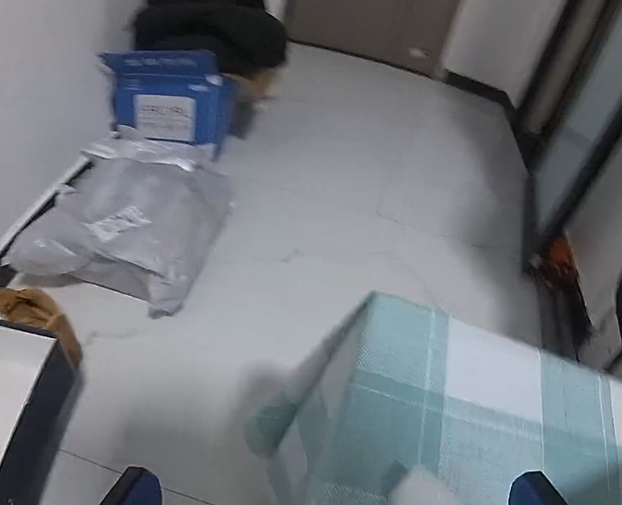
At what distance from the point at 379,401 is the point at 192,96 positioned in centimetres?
94.5

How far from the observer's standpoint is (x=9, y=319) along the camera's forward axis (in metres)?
0.622

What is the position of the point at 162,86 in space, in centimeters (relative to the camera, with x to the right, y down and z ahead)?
(-34.7, -41.1, 96.9)

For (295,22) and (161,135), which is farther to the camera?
(295,22)

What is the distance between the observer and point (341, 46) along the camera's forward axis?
2.146 meters

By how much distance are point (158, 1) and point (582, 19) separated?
152.3cm

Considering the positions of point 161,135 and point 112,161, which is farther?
point 161,135

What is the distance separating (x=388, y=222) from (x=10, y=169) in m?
0.852

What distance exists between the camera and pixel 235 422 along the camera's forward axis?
63.3 centimetres

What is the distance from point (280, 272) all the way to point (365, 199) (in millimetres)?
366

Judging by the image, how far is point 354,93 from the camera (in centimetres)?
170.8

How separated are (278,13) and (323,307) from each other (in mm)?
1839

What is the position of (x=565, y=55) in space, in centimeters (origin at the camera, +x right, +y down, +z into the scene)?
(101.0, -88.9, 150.1)

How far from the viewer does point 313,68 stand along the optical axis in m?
1.861

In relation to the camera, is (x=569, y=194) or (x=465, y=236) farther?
(x=465, y=236)

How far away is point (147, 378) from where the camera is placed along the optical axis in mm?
658

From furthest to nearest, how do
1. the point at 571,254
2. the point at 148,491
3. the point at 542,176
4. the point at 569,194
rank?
1. the point at 542,176
2. the point at 571,254
3. the point at 569,194
4. the point at 148,491

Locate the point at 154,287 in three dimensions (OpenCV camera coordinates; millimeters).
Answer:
(-255, 49, 695)

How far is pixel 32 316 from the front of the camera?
0.630 meters

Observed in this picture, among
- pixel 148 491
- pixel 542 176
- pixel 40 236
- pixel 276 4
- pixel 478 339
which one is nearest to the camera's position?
pixel 148 491

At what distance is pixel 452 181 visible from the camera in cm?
131.3

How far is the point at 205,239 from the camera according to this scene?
2.701ft

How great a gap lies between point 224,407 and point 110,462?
0.653 feet
